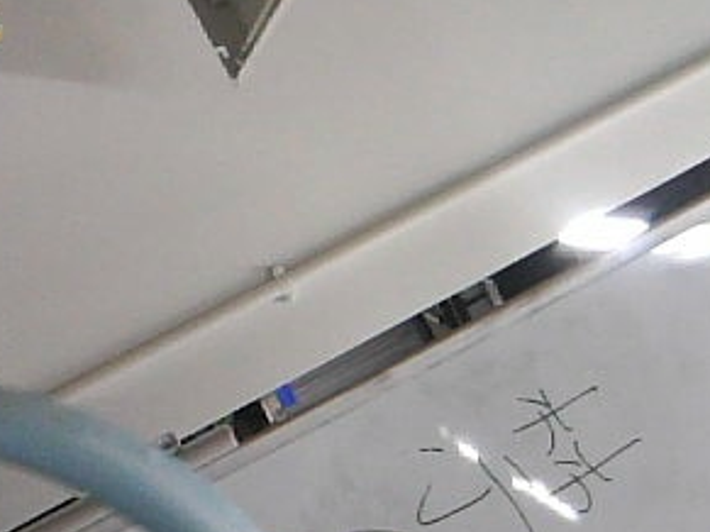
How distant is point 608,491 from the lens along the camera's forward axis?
107.3 cm

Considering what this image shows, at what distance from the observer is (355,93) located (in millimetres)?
1340

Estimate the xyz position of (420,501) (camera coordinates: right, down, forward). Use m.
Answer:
(0.058, 0.208, 1.054)

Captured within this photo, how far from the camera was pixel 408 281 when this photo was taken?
1360 mm

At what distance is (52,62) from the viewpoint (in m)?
1.282

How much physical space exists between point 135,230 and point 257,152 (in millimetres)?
159

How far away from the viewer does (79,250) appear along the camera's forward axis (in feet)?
4.277

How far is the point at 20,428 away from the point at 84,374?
1.269 m

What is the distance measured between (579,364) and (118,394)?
52.1 centimetres

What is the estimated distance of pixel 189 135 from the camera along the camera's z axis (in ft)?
4.307

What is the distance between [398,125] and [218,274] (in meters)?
0.261

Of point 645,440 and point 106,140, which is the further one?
point 106,140

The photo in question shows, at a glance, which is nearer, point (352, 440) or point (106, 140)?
point (352, 440)

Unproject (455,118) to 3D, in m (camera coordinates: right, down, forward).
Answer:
(0.113, -0.165, 1.363)

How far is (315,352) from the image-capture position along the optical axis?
1.349 m

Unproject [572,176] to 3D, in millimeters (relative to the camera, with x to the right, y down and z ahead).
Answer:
(247, -100, 1383)

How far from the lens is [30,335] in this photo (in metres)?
1.302

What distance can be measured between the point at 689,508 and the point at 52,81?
77.2cm

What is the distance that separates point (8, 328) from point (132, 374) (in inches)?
5.61

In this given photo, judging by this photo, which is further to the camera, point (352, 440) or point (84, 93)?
point (84, 93)

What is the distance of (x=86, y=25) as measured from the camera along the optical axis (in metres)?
1.284
